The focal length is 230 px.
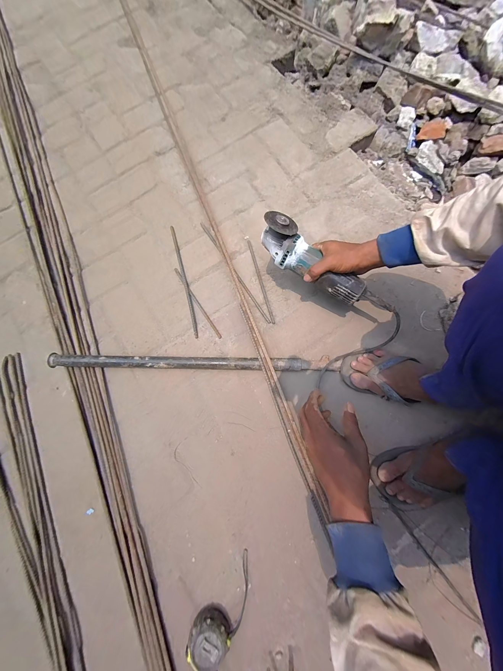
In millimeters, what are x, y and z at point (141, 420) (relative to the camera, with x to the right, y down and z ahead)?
(-254, 195, 533)

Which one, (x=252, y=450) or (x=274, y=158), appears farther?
(x=274, y=158)

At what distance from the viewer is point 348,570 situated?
26.0 cm

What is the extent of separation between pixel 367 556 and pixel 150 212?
0.840 meters

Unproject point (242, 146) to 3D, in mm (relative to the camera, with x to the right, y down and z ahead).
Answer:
(-27, -571, 696)

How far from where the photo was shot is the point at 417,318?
56.6 cm

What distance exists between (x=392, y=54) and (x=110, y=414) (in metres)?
1.393

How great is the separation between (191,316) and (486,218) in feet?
1.821

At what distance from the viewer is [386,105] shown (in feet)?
2.522

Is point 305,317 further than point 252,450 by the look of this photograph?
Yes

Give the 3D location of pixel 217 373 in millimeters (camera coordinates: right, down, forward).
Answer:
(-83, 93, 562)

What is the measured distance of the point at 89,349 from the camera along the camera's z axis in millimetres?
569

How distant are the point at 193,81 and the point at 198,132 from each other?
0.215 m

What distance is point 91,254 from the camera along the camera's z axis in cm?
64.0

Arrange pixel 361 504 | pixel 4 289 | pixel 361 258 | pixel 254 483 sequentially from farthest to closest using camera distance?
pixel 4 289, pixel 254 483, pixel 361 258, pixel 361 504

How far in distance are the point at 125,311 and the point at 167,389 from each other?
0.774ft

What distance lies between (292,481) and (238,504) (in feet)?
0.413

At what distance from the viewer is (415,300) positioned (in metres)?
0.575

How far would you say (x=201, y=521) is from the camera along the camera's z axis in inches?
19.42

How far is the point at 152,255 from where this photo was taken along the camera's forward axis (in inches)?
24.89

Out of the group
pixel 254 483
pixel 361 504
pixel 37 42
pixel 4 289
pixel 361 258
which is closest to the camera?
pixel 361 504

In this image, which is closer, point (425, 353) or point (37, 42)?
point (425, 353)

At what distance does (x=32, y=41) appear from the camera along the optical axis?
820 mm
